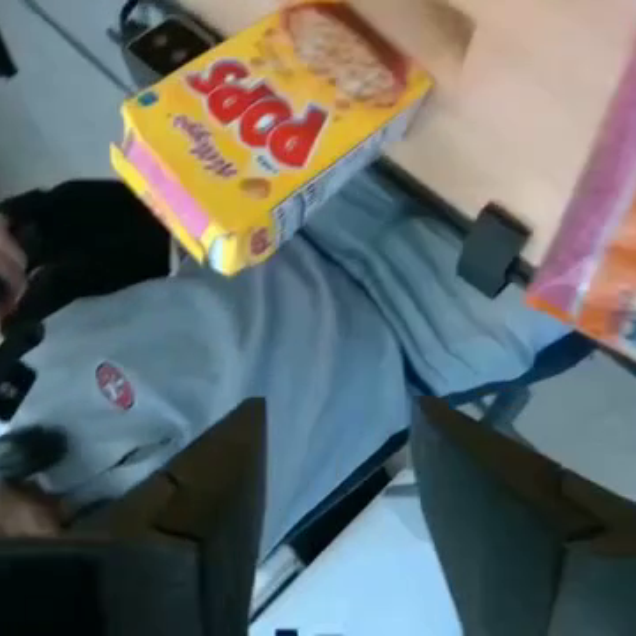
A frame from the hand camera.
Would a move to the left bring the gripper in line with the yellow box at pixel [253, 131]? yep
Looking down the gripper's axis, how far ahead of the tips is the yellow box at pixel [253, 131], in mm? 143 mm
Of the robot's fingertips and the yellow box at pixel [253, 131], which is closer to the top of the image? the yellow box at pixel [253, 131]
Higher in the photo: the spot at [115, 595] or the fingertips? the fingertips
